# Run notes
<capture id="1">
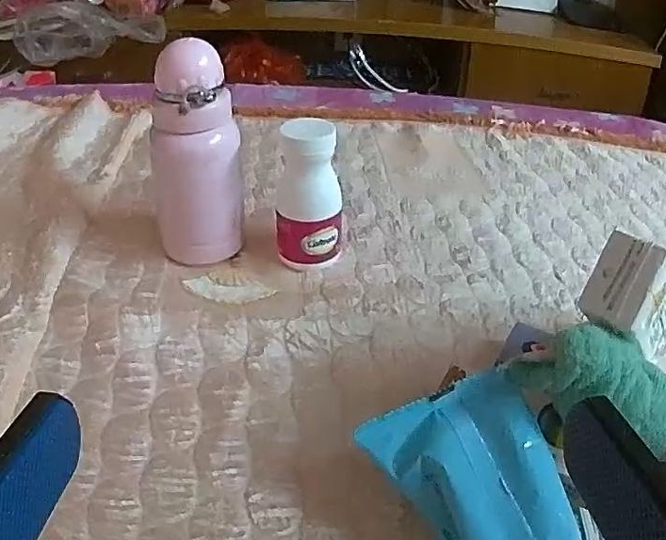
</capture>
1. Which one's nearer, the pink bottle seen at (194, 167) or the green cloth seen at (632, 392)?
green cloth
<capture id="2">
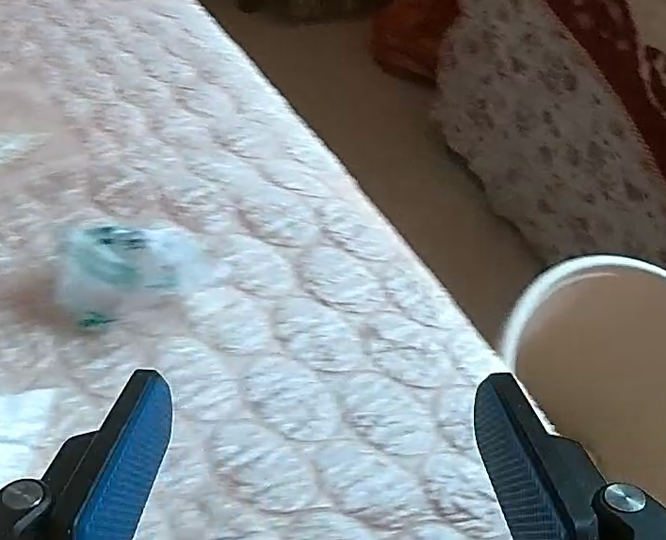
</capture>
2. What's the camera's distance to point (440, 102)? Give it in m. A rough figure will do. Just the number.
1.01
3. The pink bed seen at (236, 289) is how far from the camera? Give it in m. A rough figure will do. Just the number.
0.26
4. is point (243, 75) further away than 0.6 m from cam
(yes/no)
No.
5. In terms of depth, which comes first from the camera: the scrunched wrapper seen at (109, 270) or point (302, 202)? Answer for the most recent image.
scrunched wrapper seen at (109, 270)
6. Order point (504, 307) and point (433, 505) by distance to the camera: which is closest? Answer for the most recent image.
point (433, 505)
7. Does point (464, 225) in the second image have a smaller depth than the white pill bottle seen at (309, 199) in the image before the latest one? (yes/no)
No.
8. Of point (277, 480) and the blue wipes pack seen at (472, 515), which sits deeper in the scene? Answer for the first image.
point (277, 480)
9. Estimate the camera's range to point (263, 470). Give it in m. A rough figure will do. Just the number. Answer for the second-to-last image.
0.29
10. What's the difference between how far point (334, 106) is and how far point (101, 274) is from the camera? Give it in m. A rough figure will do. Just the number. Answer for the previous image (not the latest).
0.29
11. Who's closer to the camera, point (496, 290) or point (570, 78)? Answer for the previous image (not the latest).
point (496, 290)
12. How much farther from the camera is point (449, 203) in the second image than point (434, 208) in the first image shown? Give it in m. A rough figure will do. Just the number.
0.47
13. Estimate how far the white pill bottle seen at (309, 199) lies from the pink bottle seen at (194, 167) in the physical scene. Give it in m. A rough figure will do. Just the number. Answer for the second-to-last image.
0.08
